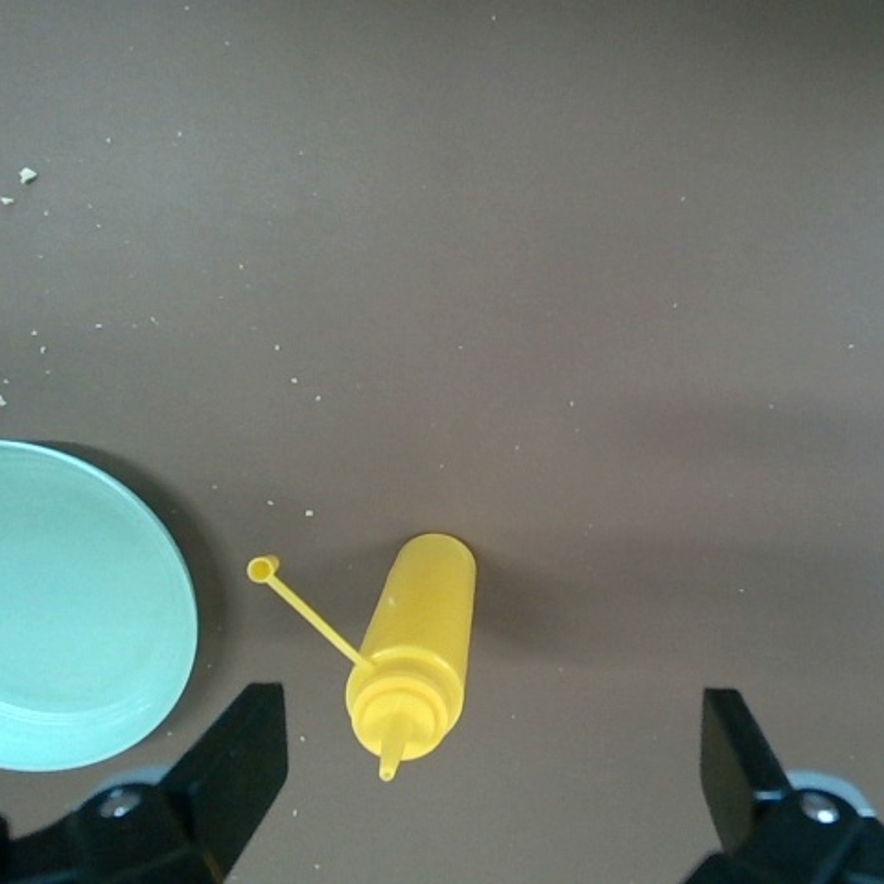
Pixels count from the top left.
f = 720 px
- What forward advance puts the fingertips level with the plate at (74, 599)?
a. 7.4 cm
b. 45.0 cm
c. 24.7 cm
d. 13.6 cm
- c
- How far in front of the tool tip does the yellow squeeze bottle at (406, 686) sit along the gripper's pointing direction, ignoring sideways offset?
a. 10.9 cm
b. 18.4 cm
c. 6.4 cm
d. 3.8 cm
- a
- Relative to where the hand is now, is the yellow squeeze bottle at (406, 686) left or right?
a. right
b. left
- b
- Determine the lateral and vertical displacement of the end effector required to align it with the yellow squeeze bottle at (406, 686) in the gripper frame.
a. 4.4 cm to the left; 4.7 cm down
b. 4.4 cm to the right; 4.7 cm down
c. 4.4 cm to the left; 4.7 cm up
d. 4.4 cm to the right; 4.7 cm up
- a
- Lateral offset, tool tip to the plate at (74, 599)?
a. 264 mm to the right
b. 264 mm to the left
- b
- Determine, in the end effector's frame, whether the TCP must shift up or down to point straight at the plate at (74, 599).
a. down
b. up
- a
